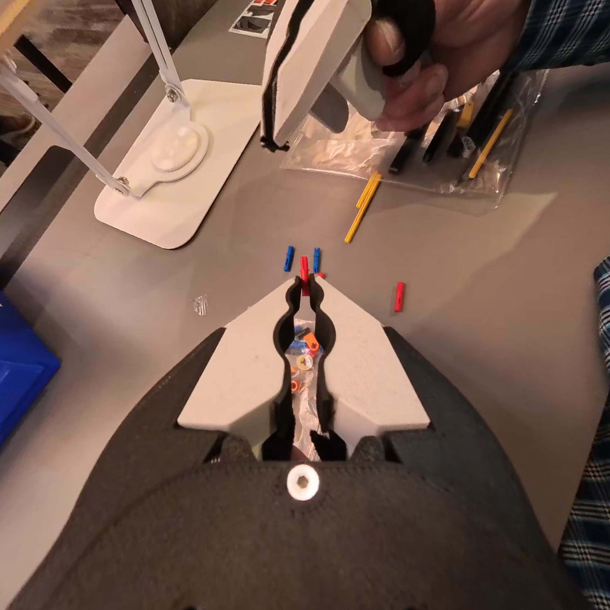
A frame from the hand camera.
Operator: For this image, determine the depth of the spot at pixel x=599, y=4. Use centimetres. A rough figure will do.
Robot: Approx. 15 cm.
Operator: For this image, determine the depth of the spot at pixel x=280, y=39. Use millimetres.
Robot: Approx. 126 mm.
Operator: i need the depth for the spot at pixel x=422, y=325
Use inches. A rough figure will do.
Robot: Approx. 8 in.
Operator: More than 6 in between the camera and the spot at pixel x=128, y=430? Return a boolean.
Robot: False
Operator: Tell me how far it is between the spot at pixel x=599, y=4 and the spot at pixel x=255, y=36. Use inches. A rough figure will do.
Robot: Approx. 14 in.
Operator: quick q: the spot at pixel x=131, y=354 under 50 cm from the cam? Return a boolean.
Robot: True
